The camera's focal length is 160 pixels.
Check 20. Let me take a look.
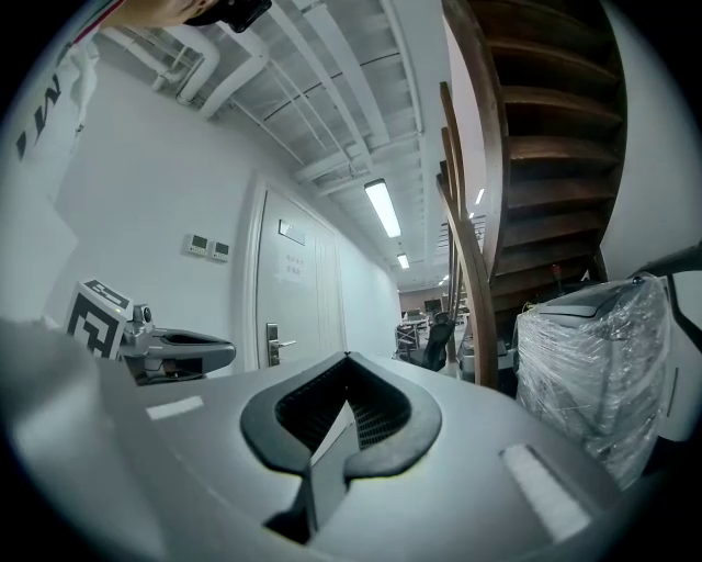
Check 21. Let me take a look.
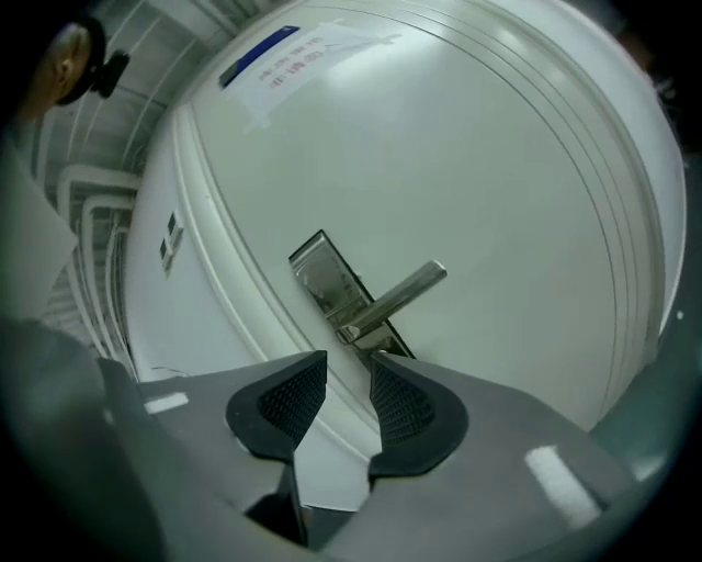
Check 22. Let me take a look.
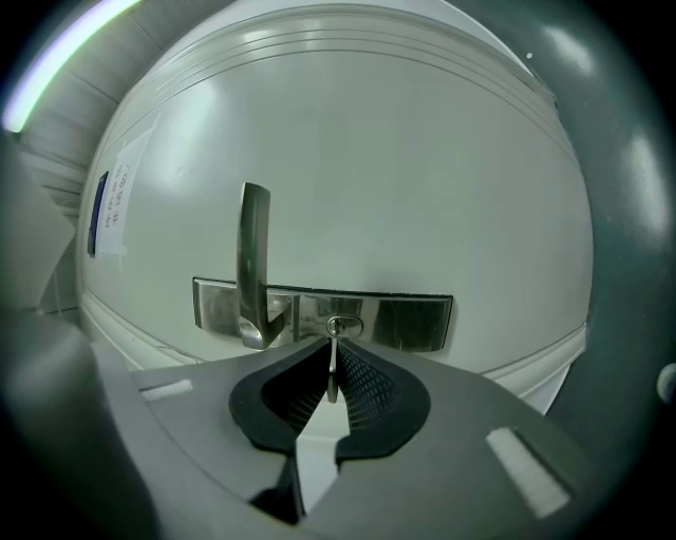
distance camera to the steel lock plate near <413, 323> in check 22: 0.5 ft
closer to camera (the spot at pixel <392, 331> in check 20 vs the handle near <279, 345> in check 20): the handle near <279, 345> in check 20
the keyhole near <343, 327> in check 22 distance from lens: 0.5 ft
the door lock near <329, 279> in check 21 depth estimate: 0.7 ft
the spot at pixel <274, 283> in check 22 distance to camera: 0.5 ft
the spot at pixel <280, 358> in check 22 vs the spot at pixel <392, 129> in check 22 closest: the spot at pixel <280, 358> in check 22
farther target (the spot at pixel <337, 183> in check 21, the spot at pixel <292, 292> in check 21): the spot at pixel <292, 292> in check 21
